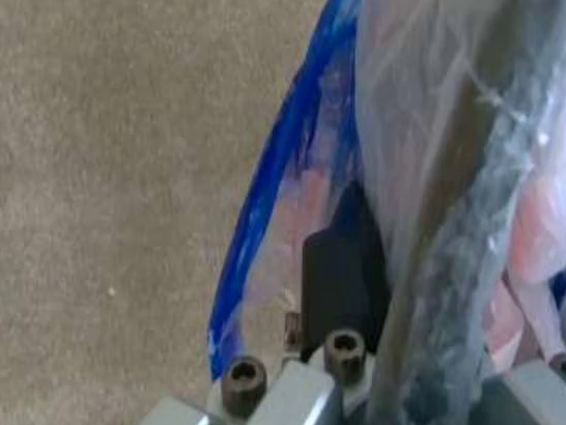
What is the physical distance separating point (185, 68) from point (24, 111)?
0.13 m

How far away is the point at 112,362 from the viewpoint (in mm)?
441

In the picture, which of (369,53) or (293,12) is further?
(293,12)

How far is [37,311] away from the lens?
43.0cm

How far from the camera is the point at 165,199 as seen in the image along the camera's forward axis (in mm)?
458

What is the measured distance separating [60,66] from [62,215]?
9.4 cm

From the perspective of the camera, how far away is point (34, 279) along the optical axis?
43.0cm

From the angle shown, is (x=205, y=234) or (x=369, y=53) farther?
(x=205, y=234)

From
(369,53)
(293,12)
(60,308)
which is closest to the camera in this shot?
(369,53)

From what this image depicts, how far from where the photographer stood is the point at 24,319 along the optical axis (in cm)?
42.7

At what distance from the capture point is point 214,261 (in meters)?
0.47

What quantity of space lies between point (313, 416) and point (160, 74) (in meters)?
0.41

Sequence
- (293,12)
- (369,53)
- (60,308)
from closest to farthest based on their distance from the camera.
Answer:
(369,53), (60,308), (293,12)

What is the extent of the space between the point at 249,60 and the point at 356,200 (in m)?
0.35

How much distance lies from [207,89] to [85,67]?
10.3 centimetres

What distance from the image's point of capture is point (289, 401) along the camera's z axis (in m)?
0.09

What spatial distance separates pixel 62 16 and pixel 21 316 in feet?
0.63

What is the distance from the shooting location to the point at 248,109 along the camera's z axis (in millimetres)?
480

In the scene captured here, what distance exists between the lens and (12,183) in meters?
0.43

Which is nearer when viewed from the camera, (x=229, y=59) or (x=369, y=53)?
(x=369, y=53)

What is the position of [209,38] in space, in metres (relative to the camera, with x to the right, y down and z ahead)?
(-0.066, -0.120, 0.474)

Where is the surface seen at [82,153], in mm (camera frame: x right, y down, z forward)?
(-169, -37, 443)

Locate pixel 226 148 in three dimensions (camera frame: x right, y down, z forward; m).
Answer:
(-0.051, -0.044, 0.473)
